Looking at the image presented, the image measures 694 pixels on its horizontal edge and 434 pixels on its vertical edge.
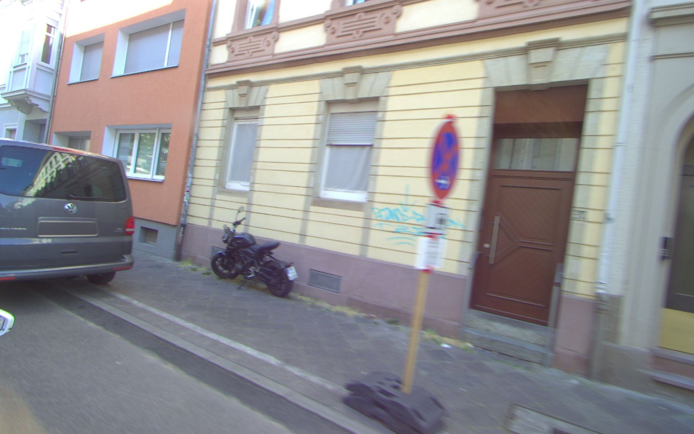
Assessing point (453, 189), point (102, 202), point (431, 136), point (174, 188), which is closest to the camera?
point (431, 136)

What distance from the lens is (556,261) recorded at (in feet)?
16.7

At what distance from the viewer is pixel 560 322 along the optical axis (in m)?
4.73

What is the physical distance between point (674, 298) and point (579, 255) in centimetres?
121

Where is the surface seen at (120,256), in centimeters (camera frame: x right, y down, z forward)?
(-328, 41, 514)

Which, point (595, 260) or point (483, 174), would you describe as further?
point (483, 174)

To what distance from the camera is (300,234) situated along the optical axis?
21.5 feet

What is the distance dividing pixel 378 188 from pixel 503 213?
196 cm

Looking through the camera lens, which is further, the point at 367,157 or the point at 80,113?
the point at 80,113

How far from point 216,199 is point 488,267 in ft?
18.7

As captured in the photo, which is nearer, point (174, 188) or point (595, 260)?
point (595, 260)

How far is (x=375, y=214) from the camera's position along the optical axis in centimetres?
582

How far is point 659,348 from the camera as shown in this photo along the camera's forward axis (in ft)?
13.7

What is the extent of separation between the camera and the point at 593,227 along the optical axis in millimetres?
4316

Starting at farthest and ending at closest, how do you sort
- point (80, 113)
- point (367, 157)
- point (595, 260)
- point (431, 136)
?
point (80, 113), point (367, 157), point (595, 260), point (431, 136)

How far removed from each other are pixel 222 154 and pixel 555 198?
21.3 ft

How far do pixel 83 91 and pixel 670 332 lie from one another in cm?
1507

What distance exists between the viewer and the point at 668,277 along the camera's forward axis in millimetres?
4228

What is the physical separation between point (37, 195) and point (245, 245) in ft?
9.39

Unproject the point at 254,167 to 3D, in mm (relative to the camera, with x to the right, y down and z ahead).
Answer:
(-1924, -1158, 7287)

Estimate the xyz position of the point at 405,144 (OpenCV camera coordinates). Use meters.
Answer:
(0.90, -1.25, 5.63)

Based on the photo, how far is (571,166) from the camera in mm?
5023

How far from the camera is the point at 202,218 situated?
8069 millimetres
